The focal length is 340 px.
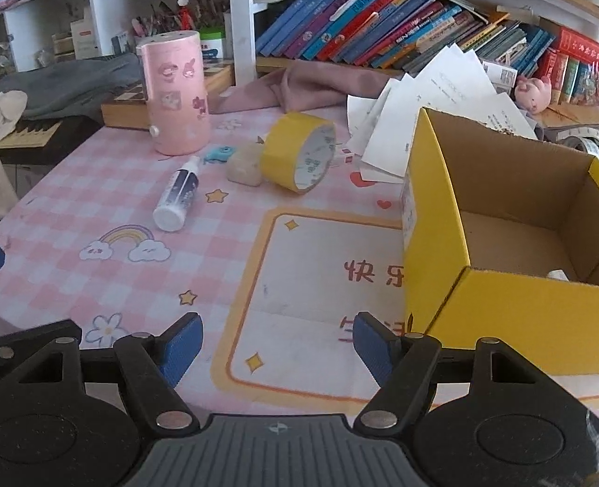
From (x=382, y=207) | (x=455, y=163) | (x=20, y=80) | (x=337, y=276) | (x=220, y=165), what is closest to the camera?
(x=337, y=276)

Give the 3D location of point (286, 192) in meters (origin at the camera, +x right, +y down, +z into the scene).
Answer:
(-0.014, -0.058, 0.397)

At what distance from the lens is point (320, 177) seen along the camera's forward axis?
413 millimetres

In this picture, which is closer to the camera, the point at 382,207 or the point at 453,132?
the point at 453,132

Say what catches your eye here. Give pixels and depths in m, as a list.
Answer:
- pale block (247, 167): 0.389 m
- white spray bottle (178, 195): 0.338 m
- open yellow box (521, 322): 0.184 m
- pink cylinder (176, 97): 0.393 m
- yellow tape roll (299, 151): 0.344 m

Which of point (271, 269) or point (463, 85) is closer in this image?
point (271, 269)

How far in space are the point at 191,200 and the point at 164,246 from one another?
5.9 centimetres

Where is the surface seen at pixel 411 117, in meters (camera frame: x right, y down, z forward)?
(0.184, -0.202, 0.520)

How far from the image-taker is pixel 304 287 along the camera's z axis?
302mm

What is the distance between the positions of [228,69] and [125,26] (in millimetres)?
425

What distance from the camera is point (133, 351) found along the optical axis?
3.25 inches

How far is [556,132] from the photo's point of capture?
0.506 meters

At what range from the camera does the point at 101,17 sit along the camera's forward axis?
25.34 inches

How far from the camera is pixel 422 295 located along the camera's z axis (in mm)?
240

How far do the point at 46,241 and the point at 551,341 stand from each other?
1.624ft

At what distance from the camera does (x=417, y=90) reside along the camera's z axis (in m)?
0.540

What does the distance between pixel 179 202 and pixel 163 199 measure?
0.055 feet

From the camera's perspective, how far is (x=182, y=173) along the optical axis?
36.2 centimetres
